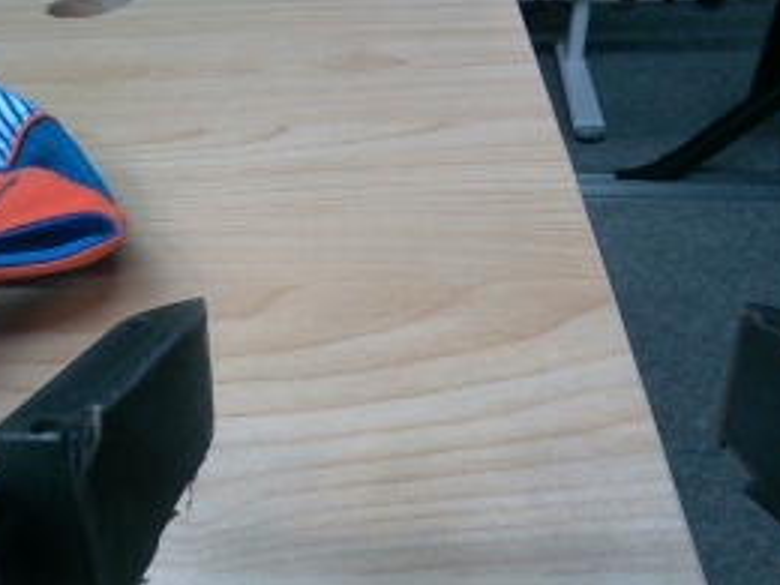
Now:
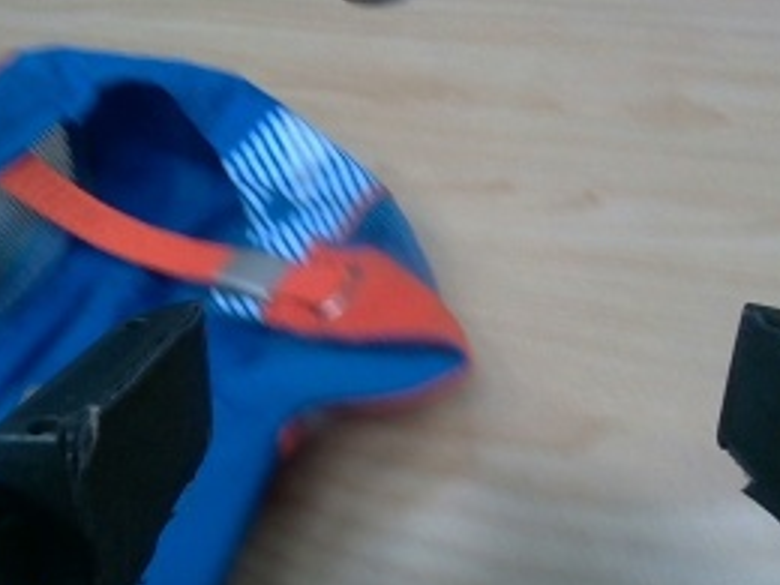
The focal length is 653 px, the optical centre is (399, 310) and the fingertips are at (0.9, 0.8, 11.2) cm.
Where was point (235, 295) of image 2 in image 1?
out of view
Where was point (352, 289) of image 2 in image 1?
[5, 195]
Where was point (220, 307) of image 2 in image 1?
out of view
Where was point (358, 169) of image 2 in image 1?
[17, 99]
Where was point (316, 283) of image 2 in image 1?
out of view
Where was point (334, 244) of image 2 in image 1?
out of view
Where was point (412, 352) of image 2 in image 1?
[66, 233]
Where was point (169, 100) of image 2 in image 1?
out of view
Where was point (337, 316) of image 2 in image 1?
out of view
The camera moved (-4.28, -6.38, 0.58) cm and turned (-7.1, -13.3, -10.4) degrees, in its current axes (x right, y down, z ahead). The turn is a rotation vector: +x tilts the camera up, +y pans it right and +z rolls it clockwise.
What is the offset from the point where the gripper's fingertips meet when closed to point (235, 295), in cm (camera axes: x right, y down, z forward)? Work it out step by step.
In image 1: out of view, so can't triangulate
Estimated depth ≈ 19.2 cm
Right of the camera = (x - centre x) * depth / focal length = (235 - 399) * 19.2 / 653 = -4.8 cm
Down from the camera = (y - centre y) * depth / focal length = (295 - 310) * 19.2 / 653 = -0.4 cm
Offset = (right, down, depth) - fingertips = (-4.8, -0.4, 19.2) - (0.9, 0.8, 11.2) = (-5.7, -1.2, 8.0) cm
Between the fingers? no
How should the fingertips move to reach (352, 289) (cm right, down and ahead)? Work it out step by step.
In image 1: (5, 195)
Lens distortion: small
With the camera's turn undone = (5, 195) rotated by (7.1, 13.3, 10.4) degrees = (211, 73)
Disparity in y = 73 - 289 = -216 px
Pixels from centre = 73 - 310 = -237 px
Depth = (focal length * move down - pixels from centre * move ahead) / disparity = (653 * (-6.38) - (-237) * 0.58) / (-216) = (-4166.14 - (-137.46)) / (-216) = -4028.68 / (-216) = 18.7 cm
Right of the camera = (x - centre x) * depth / focal length = (352 - 399) * 18.7 / 653 = -1.3 cm
Down from the camera = (y - centre y) * depth / focal length = (289 - 310) * 18.7 / 653 = -0.6 cm
Offset = (right, down, depth) - fingertips = (-1.3, -0.6, 18.7) - (0.9, 0.8, 11.2) = (-2.2, -1.4, 7.5) cm
Between the fingers? no
